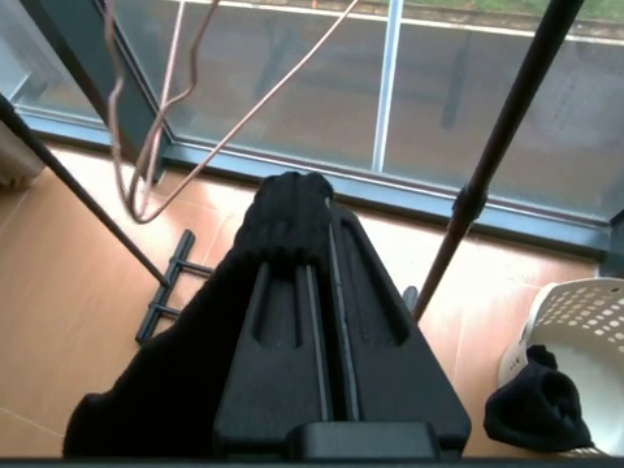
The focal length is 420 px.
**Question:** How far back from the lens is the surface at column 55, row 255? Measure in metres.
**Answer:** 1.435 metres

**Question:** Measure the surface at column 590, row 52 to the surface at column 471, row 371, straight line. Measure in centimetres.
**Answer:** 80.6 centimetres

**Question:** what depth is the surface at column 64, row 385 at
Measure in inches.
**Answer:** 48.6 inches

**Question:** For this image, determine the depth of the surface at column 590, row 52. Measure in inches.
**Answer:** 33.4 inches

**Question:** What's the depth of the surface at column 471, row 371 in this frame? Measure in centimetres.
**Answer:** 118.0 centimetres

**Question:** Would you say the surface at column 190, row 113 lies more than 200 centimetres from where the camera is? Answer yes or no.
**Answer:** no

